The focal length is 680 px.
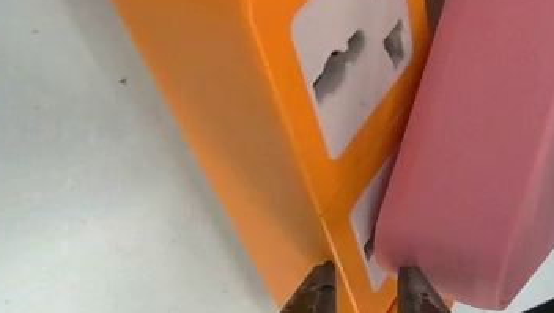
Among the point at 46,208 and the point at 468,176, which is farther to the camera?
the point at 46,208

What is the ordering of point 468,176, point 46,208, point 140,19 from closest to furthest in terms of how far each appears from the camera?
point 140,19 < point 468,176 < point 46,208

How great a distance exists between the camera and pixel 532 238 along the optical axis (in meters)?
0.14

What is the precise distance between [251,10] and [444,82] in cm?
5.5

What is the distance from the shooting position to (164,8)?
4.21 inches

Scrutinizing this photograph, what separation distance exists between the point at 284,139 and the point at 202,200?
0.220ft

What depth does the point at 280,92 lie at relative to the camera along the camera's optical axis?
0.11 metres

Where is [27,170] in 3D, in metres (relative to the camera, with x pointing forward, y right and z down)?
(0.147, -0.050, 0.003)

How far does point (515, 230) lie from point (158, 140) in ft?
0.27

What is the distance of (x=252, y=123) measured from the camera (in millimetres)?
118

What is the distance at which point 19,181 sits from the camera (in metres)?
0.15

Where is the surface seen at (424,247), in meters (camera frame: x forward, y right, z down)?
(0.137, 0.031, 0.019)

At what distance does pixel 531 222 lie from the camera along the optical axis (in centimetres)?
13.2

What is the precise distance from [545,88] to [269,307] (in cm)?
12.4

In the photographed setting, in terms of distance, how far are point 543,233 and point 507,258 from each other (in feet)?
0.07

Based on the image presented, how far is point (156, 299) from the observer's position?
0.19 meters

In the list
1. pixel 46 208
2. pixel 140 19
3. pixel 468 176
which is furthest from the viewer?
pixel 46 208

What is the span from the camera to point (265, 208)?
0.457ft

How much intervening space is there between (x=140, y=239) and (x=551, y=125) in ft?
0.34

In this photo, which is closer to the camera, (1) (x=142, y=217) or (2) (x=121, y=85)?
(2) (x=121, y=85)

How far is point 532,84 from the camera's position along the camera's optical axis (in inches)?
5.07

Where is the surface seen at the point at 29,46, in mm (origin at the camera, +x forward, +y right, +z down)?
(134, -45, -20)
